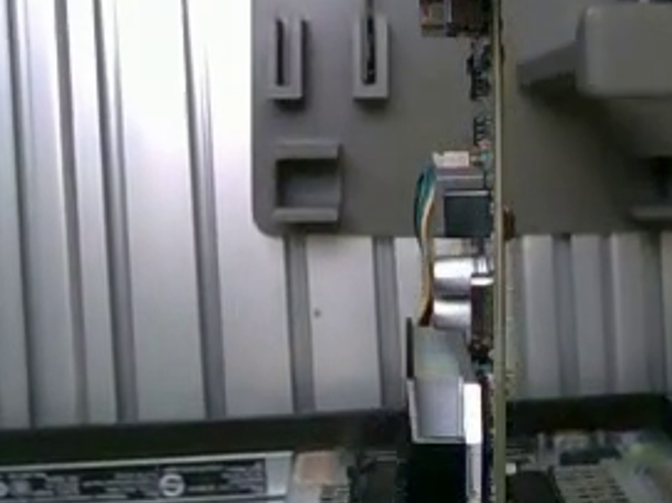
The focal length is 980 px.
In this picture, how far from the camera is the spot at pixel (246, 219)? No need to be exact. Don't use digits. four hundred forty millimetres
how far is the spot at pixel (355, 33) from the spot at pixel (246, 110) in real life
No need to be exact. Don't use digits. sixty-seven millimetres
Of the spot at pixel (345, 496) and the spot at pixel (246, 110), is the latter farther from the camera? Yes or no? yes
